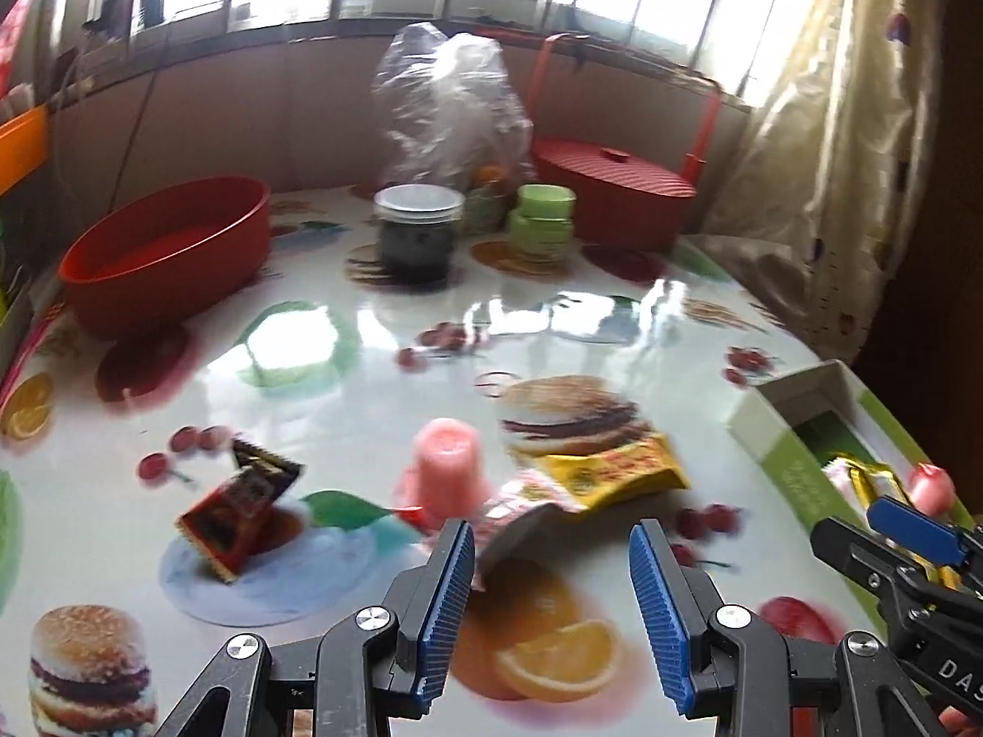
Query: Give me the range from the camera to the dark jar at (415, 233). Measure in mm. No need to be exact.
Result: 321 mm
Query: From where this photo was taken, how far away is the yellow packet at (610, 473) in mm? No need to be exact.
Result: 220 mm
Query: From where this photo was taken, how far away is the plastic bag at (448, 108) in mm? No need to be exact.
Result: 337 mm
